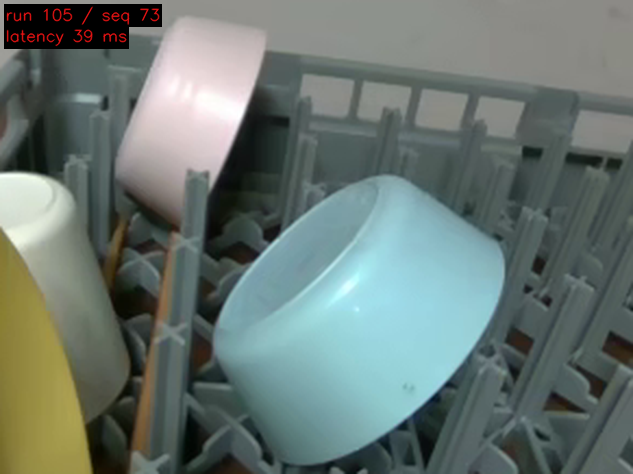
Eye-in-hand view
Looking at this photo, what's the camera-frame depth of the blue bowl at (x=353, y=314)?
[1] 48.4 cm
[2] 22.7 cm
2
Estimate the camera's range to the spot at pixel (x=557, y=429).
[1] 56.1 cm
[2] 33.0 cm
2
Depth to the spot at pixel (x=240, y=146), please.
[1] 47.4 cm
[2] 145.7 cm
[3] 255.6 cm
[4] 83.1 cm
1
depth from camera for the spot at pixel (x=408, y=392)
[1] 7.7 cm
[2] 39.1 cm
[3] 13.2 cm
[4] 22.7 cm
4
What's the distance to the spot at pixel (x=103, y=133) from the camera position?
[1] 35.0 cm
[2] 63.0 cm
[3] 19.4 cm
1
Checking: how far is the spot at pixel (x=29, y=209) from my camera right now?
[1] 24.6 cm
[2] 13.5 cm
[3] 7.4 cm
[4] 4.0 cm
1
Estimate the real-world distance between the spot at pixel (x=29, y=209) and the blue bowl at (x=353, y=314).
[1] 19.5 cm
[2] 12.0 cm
2
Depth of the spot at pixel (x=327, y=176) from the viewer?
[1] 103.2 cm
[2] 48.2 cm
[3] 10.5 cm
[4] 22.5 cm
2
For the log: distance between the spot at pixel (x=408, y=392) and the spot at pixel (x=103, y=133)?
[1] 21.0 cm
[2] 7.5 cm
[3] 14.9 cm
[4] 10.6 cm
1
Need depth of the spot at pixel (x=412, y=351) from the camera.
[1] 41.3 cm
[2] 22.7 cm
2
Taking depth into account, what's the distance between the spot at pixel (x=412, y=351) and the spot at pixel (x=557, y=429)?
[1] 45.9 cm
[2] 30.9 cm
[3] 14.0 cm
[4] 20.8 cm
3
